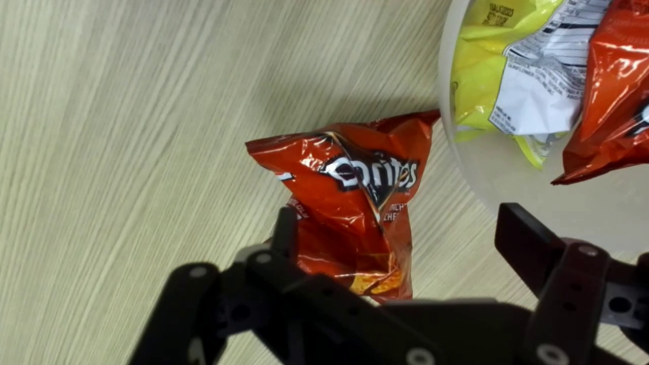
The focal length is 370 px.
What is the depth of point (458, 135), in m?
0.183
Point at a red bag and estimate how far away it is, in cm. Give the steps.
Position in the image: (618, 96)
Edge pixels: (600, 24), (600, 175)
Apparent size = 175 - 24 = 151 px
Physical size ≈ 7.3 cm
Distance from the camera = focal length · physical size / apparent size = 370 · 7.3 / 151 = 17.9 cm
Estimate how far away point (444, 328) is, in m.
0.089
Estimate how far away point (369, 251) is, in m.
0.216
